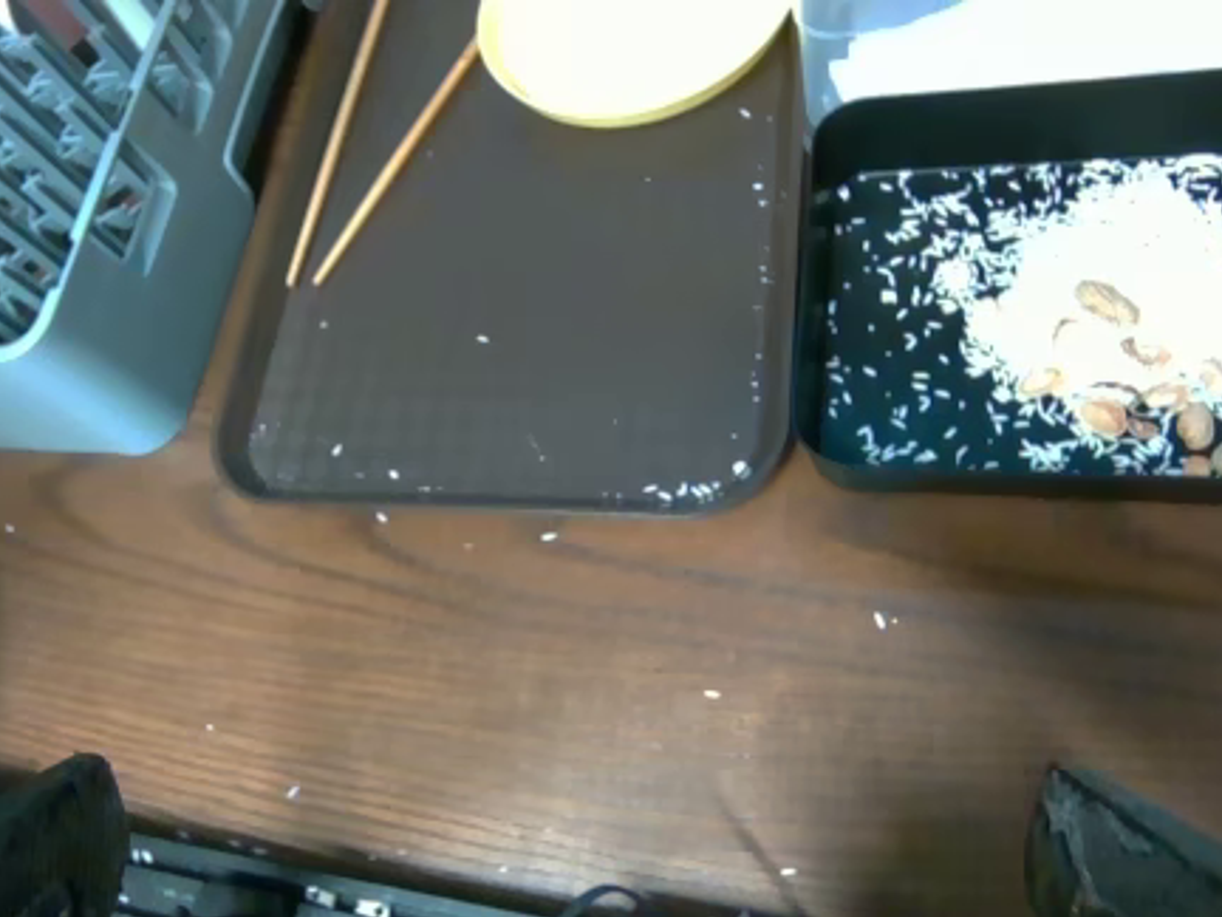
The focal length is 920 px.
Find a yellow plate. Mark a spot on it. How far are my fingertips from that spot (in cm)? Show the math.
Where the fingertips would meet: at (561, 843), depth ≈ 9.5 cm
Yellow plate: at (606, 60), depth ≈ 51.4 cm
Forward = object depth − fingertip depth = 51.4 − 9.5 = 41.9 cm
Right of the fingertips ≈ 2.5 cm
Down from the fingertips ≈ -28.5 cm
Total distance = √(forward² + right² + down²) = √(41.9² + 2.5² + (-28.5)²) = 50.7 cm
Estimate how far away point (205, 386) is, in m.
0.520
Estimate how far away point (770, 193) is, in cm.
45.8
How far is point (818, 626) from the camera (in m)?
0.376
